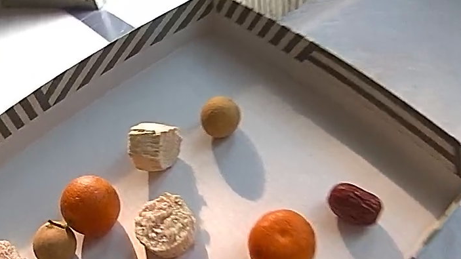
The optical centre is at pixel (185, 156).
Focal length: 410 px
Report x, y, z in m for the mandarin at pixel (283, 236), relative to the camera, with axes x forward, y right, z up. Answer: (0.174, 0.041, -0.024)
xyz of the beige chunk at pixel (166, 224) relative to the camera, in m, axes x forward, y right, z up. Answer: (0.196, -0.011, -0.021)
